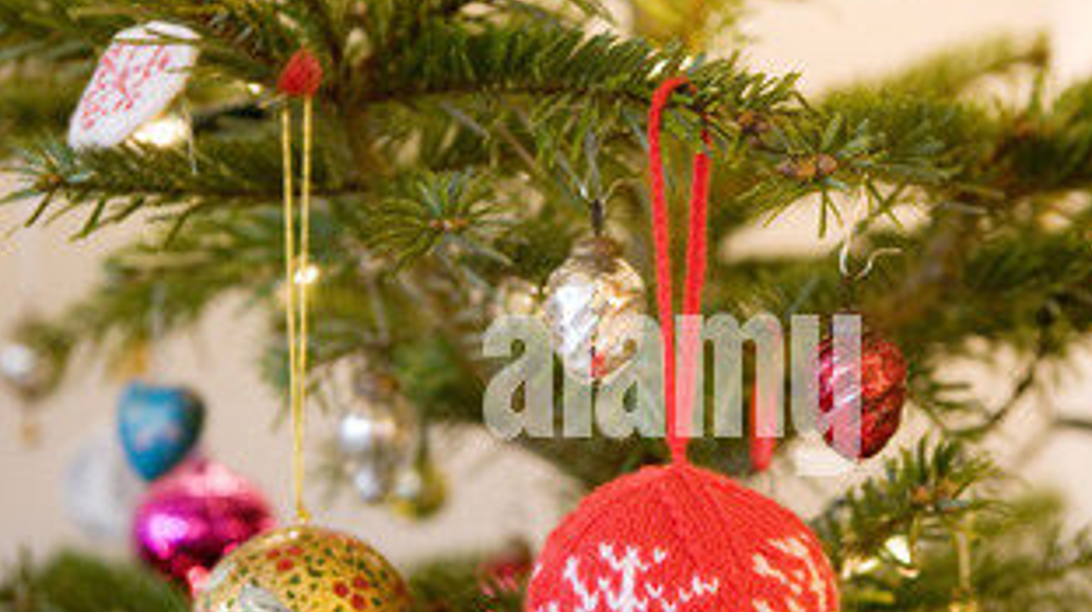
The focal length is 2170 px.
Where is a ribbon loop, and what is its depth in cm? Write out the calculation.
Position in the image: (691, 274)
Opposite edges: (677, 78), (680, 459)
Apparent span = sqrt((680 - 677)^2 + (459 - 78)^2) = 381 px
Actual span: about 9.8 cm
Depth = focal length * actual span / apparent span = 2170 * 9.8 / 381 = 55.8 cm
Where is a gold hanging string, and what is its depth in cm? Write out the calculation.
Position in the image: (299, 292)
Opposite edges: (299, 522), (302, 103)
Apparent span = sqrt((302 - 299)^2 + (522 - 103)^2) = 419 px
Actual span: about 13.0 cm
Depth = focal length * actual span / apparent span = 2170 * 13.0 / 419 = 67.3 cm
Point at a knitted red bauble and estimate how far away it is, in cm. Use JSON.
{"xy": [680, 582], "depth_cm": 50.8}
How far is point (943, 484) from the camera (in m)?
0.580
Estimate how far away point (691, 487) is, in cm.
52.4
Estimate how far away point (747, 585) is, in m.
0.511
